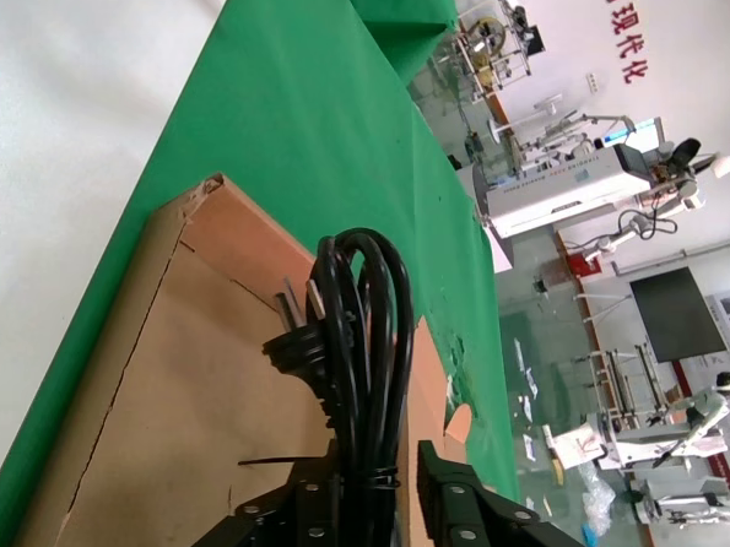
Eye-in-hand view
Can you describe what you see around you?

My gripper is holding a bundled black power cord with a plug, just over an open cardboard box on a green-covered surface. Beyond it is a room with a shiny greenish floor, several robot arms, a dark screen and scattered bits of litter. The view is tilted, so the room appears turned on its side.

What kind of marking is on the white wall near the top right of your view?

Red Chinese characters

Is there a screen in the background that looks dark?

Yes, there is.

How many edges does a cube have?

Twelve

Can you see whether the empty box at <171, 384> or the surface at <448, 328> is farther from the camera?

The surface at <448, 328> is the more distant one.

